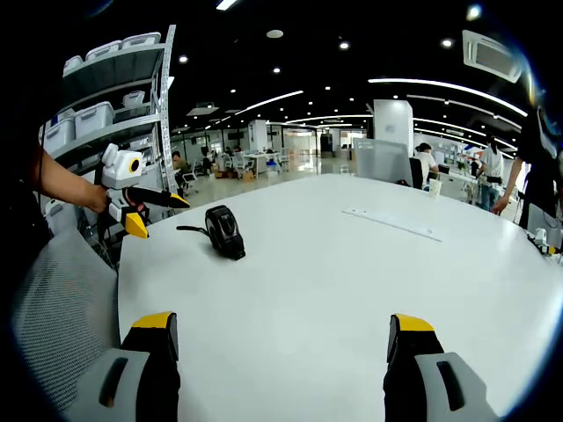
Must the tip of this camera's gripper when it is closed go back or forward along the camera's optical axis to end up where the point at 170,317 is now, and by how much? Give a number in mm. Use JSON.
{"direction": "back", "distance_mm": 41}

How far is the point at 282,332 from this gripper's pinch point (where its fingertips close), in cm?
8.1

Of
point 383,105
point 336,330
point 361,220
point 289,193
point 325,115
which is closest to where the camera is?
point 336,330

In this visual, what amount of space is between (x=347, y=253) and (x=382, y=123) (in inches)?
193.55

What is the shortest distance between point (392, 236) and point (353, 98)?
17.936 ft

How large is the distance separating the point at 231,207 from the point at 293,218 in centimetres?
24.1

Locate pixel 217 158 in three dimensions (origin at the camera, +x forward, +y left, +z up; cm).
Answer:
(509.3, 196.5, 198.8)

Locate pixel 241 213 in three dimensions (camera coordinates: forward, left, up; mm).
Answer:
(542, 124, 35)

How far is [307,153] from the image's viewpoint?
16.009 ft

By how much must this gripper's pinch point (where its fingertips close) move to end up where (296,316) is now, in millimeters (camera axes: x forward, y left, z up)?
(77, -11, -47)

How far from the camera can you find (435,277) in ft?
0.722

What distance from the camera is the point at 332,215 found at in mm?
473

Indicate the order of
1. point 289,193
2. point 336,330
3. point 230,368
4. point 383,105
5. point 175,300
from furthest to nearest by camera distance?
point 383,105, point 289,193, point 175,300, point 336,330, point 230,368

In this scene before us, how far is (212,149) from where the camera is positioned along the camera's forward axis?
5.320 meters

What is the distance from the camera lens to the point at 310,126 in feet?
15.977

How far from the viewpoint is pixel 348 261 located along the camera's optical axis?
0.293m

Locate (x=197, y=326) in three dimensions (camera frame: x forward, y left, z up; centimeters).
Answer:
(18.6, 10.5, -12.4)

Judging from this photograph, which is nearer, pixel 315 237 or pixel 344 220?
pixel 315 237

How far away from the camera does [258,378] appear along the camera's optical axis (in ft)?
0.427

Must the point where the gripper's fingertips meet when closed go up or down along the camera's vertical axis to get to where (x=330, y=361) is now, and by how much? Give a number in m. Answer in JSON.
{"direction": "down", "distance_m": 0.073}

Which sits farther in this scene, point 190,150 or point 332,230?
point 190,150

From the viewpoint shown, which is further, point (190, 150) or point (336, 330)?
point (190, 150)

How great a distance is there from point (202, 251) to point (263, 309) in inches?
7.91

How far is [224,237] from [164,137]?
92.5 cm

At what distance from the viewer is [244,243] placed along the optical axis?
0.371 m

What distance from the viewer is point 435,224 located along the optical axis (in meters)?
0.383

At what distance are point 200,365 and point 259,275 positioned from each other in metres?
0.163
